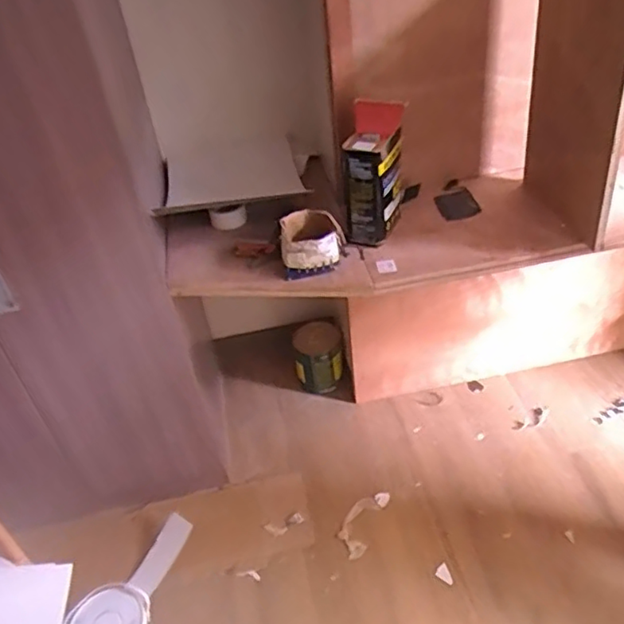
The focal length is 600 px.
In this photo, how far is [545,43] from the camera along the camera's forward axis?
1.288 meters

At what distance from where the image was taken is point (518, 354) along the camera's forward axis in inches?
80.37

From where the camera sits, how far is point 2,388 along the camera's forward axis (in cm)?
155.3

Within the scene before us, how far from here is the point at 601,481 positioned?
68.27 inches

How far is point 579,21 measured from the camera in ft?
3.804

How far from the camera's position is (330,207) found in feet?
4.617

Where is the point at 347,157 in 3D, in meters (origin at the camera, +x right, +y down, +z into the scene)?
(0.077, -0.335, 1.293)

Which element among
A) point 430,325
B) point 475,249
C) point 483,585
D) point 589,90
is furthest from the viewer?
point 430,325

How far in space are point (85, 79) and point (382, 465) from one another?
4.392 ft

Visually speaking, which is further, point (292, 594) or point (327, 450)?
point (327, 450)

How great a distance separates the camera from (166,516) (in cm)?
171.2

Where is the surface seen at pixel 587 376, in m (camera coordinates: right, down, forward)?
(0.949, 0.221, 2.057)

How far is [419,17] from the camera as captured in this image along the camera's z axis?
1.340m

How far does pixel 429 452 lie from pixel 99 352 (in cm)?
102.3

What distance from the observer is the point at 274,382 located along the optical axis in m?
2.150

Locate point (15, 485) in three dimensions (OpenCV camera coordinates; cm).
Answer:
(-81.2, 47.4, 163.7)

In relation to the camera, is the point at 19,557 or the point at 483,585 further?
the point at 483,585

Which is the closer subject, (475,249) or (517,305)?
(475,249)

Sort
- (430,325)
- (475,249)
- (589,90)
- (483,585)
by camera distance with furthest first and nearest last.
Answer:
(430,325)
(483,585)
(475,249)
(589,90)

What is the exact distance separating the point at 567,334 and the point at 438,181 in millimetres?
812

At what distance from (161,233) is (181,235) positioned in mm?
52

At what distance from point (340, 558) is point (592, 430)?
0.895 meters

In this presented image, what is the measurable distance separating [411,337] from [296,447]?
1.687ft
